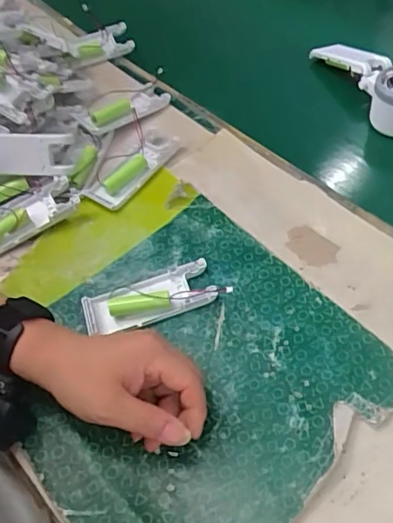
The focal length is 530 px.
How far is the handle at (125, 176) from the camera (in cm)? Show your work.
Edges: (99, 204), (173, 138)
Physical span ≈ 9.9 cm
Apparent span = √((173 - 99)² + (204 - 138)²) = 99 px
Depth = focal length · physical span / apparent span = 530 · 9.9 / 99 = 53.0 cm
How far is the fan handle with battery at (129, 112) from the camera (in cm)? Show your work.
Edges: (82, 127), (167, 93)
Physical span ≈ 10.0 cm
Apparent span = √((167 - 82)² + (127 - 93)²) = 92 px
Depth = focal length · physical span / apparent span = 530 · 10.0 / 92 = 57.6 cm
